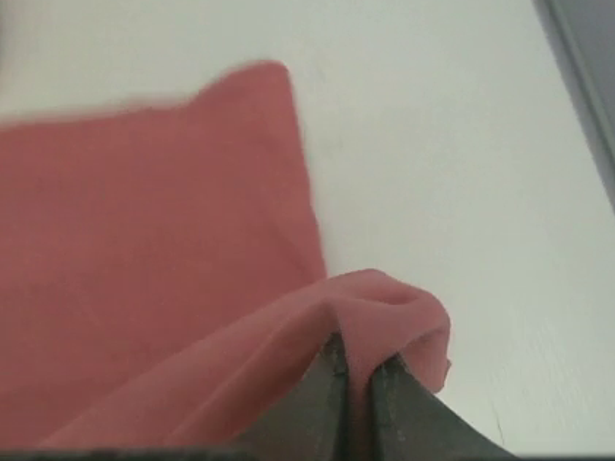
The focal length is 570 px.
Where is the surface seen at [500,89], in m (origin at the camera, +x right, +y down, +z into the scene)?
(0.165, -0.120, 0.479)

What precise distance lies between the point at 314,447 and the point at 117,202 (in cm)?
38.7

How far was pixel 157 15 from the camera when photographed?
513 mm

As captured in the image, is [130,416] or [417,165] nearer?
[130,416]

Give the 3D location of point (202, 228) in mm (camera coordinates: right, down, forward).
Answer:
(-76, -1, 424)

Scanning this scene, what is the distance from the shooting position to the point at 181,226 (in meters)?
0.424

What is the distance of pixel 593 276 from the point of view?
16.12 inches

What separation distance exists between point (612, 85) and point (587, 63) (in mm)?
40

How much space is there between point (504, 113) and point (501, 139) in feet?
0.087

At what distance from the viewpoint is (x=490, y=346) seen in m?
0.388

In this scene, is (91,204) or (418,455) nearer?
(418,455)

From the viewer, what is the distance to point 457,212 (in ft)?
1.413

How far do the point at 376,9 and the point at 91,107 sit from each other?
0.256 meters

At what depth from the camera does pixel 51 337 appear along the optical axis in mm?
386

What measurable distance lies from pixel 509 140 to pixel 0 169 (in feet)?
1.284

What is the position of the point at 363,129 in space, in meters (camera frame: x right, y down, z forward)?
(0.046, -0.082, 0.465)

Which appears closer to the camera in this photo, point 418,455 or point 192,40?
point 418,455

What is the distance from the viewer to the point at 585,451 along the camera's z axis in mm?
358

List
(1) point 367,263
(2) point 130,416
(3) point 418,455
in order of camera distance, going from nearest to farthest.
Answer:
(3) point 418,455 → (2) point 130,416 → (1) point 367,263

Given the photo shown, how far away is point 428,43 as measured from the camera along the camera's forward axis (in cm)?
50.0

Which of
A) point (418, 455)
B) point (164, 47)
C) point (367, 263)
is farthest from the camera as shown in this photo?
point (164, 47)

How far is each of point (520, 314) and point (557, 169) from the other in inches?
5.13

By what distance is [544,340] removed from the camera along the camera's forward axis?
15.29 inches
